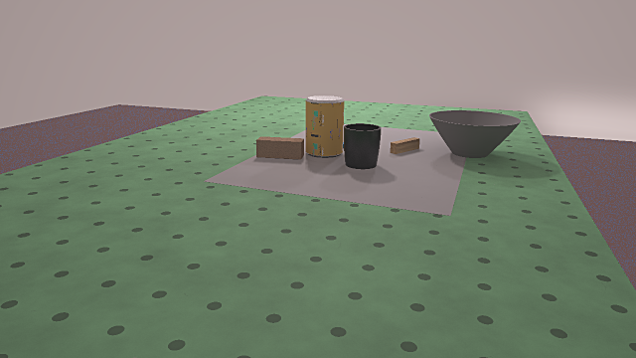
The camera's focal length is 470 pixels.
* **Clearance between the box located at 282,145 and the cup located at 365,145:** 8 cm
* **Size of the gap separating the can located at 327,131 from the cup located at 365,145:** 3 cm
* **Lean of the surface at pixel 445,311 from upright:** 90°
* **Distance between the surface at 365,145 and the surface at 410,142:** 18 cm
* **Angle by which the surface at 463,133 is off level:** 56°
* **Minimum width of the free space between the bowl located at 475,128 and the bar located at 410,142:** 4 cm
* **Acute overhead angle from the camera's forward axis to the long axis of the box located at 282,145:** 81°
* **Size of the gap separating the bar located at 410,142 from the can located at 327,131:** 10 cm
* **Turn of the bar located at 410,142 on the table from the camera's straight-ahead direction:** 49°
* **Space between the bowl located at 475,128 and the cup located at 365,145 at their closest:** 13 cm
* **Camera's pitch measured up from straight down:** 72°
